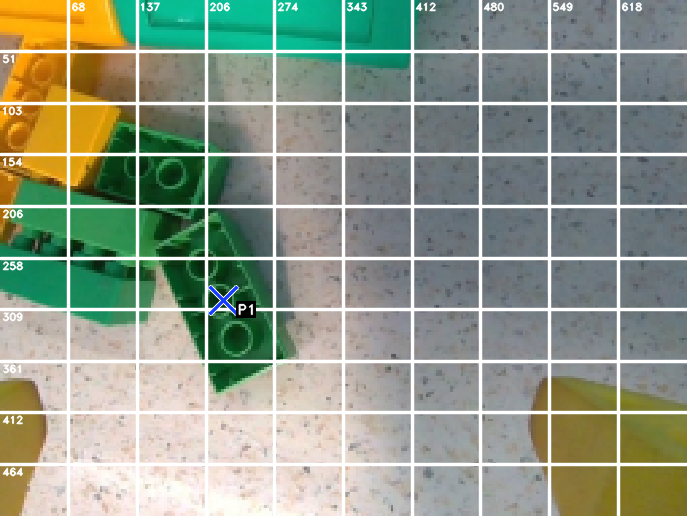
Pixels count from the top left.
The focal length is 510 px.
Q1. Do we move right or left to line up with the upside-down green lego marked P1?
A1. left

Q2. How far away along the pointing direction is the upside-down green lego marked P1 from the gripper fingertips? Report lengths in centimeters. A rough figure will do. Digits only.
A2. 10

